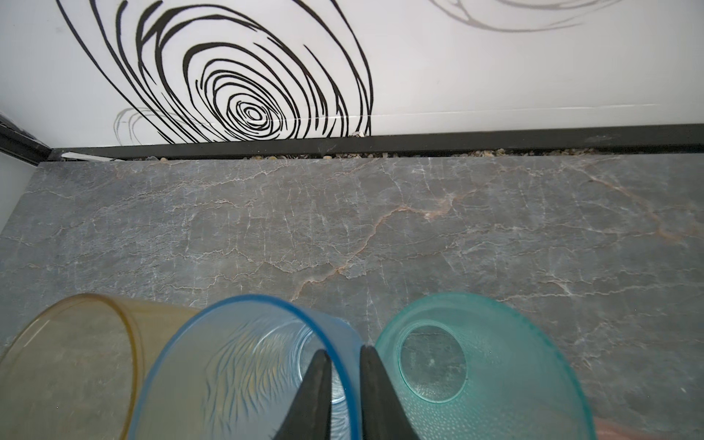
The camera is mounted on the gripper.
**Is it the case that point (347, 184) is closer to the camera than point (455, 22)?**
No

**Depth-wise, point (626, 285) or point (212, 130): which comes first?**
point (626, 285)

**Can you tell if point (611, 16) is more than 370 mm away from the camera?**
No

